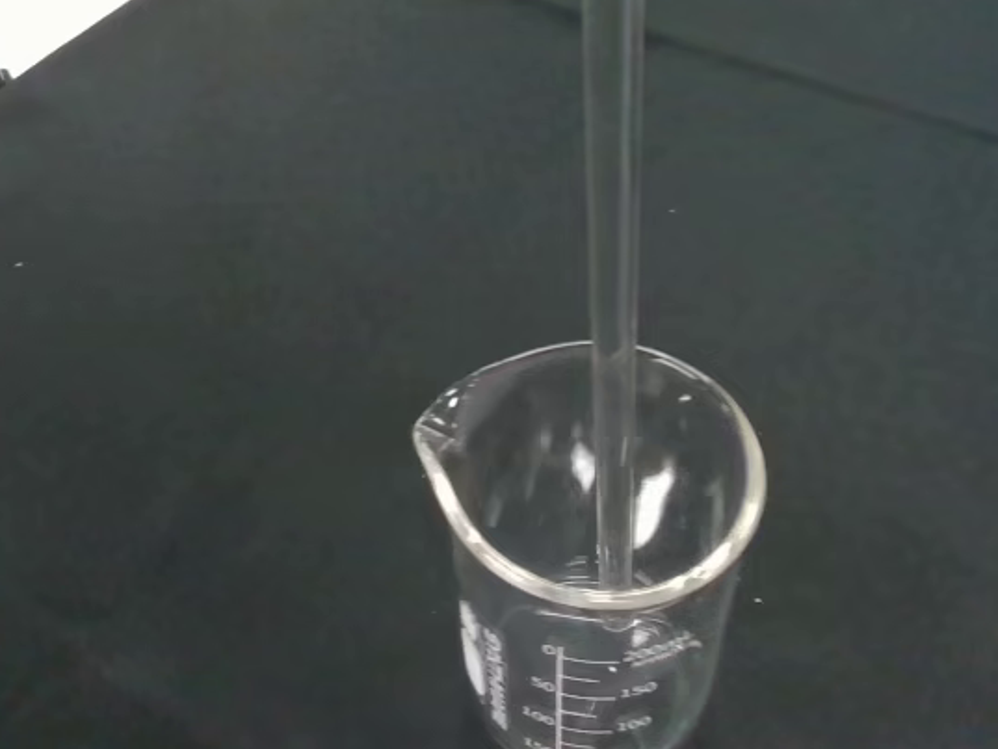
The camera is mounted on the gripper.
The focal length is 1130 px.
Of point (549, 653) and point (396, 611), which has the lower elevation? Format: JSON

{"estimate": "point (396, 611)"}

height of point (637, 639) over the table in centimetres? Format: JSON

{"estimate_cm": 7.4}

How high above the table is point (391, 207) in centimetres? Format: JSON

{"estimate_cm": 0.0}

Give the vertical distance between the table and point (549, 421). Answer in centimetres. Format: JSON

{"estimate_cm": 7.8}

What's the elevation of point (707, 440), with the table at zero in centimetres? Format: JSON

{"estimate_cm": 8.8}

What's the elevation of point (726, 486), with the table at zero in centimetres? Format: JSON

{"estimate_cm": 8.5}

